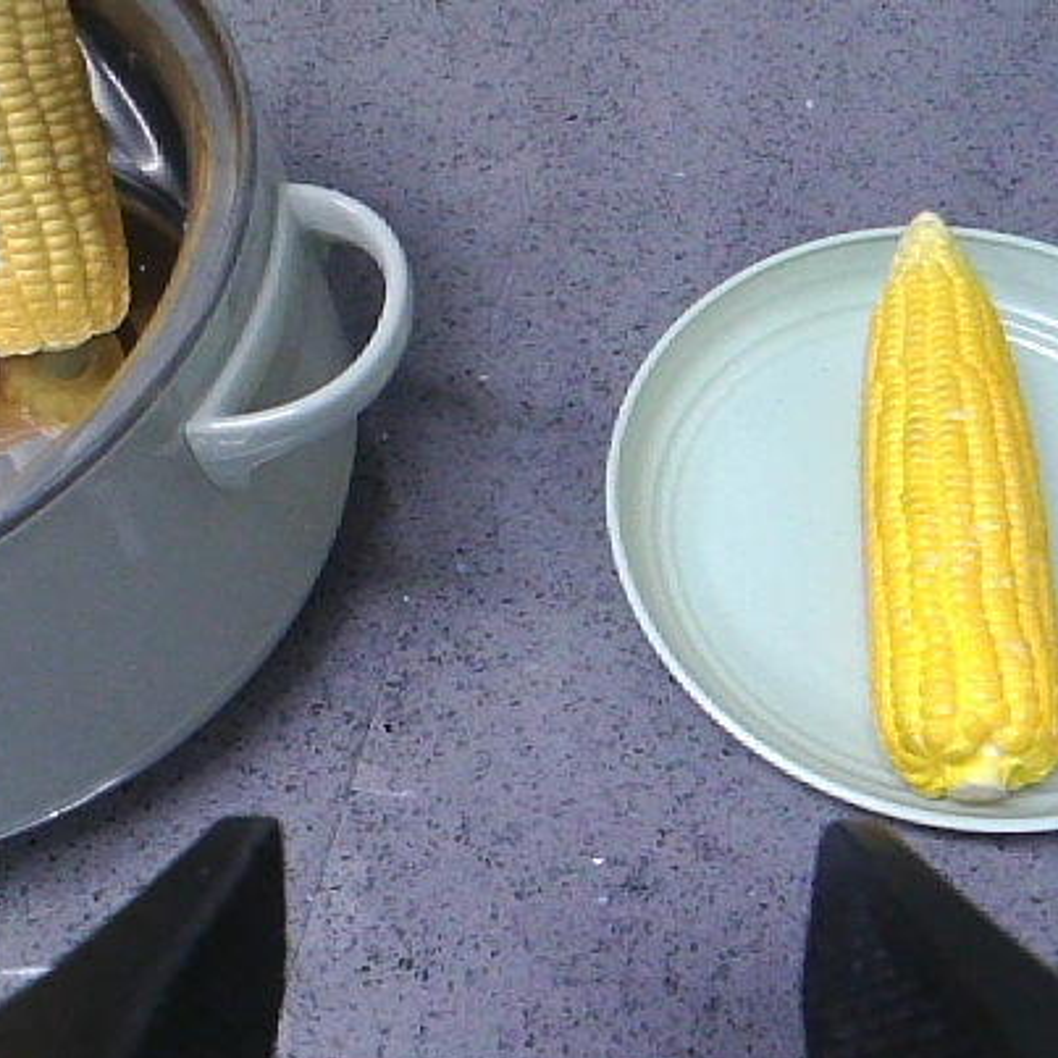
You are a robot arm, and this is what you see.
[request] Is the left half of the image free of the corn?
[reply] Yes
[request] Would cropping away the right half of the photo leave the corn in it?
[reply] No
